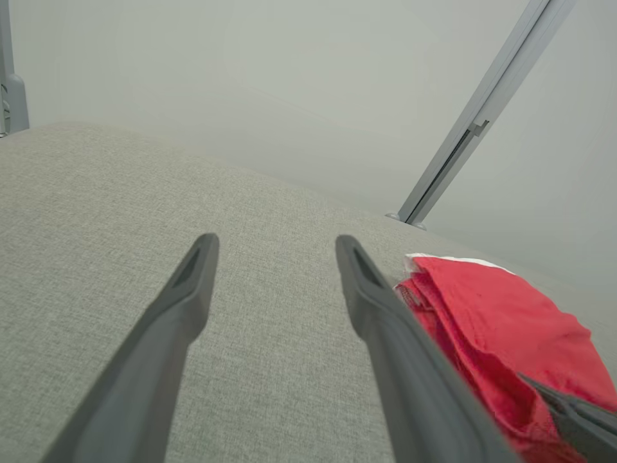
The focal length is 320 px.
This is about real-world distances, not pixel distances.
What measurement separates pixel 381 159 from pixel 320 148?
138 mm

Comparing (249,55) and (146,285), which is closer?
(146,285)

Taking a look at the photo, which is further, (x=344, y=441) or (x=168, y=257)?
(x=168, y=257)

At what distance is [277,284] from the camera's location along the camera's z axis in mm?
264

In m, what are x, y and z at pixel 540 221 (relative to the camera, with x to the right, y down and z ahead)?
(0.539, -0.024, 0.755)

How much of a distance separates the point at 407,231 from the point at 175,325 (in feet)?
1.304

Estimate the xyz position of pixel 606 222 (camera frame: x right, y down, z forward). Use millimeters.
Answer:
(679, -21, 736)

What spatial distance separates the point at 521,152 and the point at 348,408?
2.265 feet

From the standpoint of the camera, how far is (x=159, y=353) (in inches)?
2.55

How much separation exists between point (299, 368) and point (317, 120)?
56.8 centimetres

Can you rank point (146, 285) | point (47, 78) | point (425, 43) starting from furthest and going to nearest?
point (47, 78)
point (425, 43)
point (146, 285)

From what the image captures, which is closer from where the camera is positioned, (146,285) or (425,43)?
(146,285)

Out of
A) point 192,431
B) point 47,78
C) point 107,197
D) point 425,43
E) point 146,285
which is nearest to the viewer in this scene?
point 192,431

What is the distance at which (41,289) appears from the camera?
0.192 meters

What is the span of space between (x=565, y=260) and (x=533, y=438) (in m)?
0.796

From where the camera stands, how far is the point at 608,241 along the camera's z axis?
0.761m

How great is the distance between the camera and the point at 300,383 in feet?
0.671

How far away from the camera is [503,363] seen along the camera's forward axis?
0.205 metres

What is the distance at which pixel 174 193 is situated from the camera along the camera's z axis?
1.047ft

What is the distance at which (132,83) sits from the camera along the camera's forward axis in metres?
0.660

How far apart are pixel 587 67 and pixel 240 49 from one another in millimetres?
650

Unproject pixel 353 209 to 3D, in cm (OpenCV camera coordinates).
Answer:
(6.0, -3.0, 43.0)

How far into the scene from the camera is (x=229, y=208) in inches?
12.96
